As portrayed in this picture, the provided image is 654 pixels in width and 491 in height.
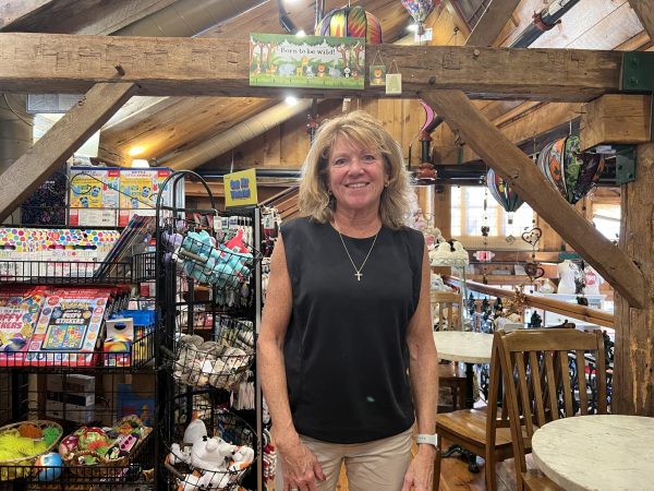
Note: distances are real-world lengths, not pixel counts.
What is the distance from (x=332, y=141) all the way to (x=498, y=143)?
1.42 meters

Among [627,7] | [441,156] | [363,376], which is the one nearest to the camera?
[363,376]

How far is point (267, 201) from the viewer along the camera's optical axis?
7.32 m

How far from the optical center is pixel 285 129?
815 centimetres

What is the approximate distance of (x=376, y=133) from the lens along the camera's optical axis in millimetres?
1316

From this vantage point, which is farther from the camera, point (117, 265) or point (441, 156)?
point (441, 156)

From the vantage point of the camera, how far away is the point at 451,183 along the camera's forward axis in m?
7.31

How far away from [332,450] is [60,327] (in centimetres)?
144

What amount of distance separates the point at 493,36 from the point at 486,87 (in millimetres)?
442

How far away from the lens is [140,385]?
275cm

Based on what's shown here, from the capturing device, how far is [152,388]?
2734 millimetres

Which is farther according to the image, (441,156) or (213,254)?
(441,156)

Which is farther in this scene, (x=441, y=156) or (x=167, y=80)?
(x=441, y=156)

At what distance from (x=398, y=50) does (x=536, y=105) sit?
3.17 m

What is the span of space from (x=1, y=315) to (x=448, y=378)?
2.56m

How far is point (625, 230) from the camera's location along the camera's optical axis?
256 cm

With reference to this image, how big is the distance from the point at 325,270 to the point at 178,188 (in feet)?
6.86

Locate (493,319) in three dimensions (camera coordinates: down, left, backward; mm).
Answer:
(644, -1455, -4453)

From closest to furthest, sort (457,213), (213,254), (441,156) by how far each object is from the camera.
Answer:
1. (213,254)
2. (441,156)
3. (457,213)

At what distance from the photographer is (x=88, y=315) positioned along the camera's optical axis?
7.11ft

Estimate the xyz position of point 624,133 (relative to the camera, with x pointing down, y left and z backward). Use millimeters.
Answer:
(-538, -1431, -2451)

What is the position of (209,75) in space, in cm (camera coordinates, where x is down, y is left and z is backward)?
(-80, 56, -241)

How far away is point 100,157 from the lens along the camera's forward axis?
14.9ft
